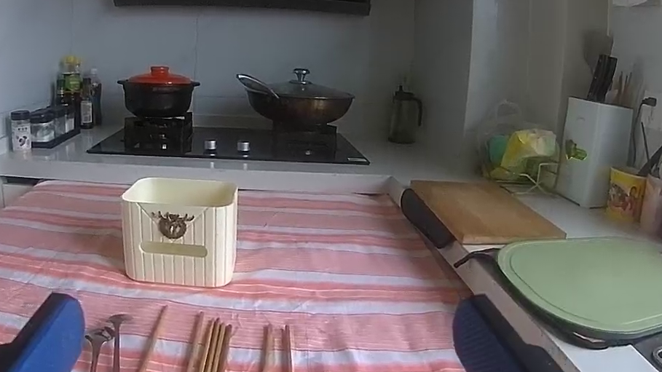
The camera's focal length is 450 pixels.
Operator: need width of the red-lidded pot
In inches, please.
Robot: The real width of the red-lidded pot is roughly 8.1 inches.
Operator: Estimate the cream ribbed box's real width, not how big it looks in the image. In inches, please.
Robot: The cream ribbed box has a width of 6.5 inches.
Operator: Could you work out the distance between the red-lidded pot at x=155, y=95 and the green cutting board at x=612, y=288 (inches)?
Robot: The distance from the red-lidded pot at x=155, y=95 to the green cutting board at x=612, y=288 is 46.5 inches.
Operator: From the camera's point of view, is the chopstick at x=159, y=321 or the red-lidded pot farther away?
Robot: In this photo, of the red-lidded pot and the chopstick at x=159, y=321, the more distant one is the red-lidded pot.
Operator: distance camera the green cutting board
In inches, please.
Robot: The image puts the green cutting board at a depth of 18.5 inches.
